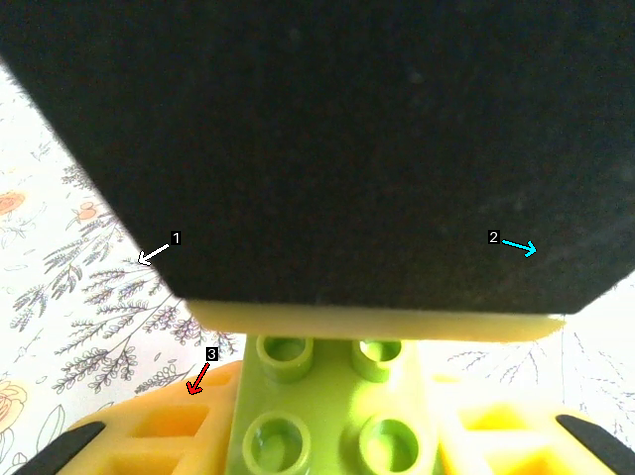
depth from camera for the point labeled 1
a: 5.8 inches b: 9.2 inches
b
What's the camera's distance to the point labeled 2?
1.2 inches
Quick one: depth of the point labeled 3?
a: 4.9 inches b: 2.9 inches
b
